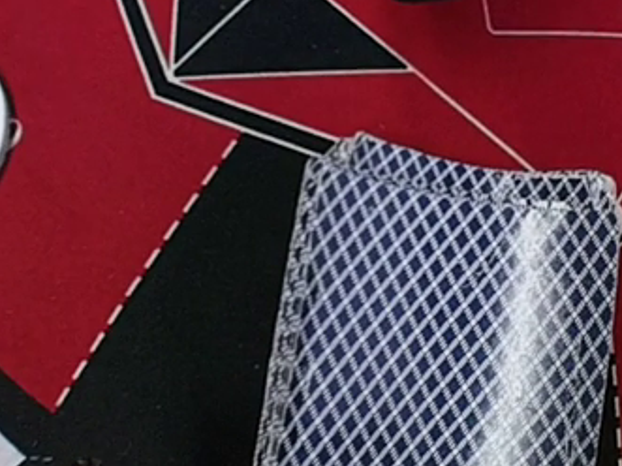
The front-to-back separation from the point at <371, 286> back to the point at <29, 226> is 3 cm.
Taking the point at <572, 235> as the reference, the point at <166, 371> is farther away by 2 cm.
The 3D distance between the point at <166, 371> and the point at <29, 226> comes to 5 cm.
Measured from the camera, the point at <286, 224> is 14 cm away.
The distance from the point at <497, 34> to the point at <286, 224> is 7 cm.
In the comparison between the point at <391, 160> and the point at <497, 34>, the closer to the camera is the point at <391, 160>.
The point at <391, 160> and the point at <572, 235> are 4 cm apart.
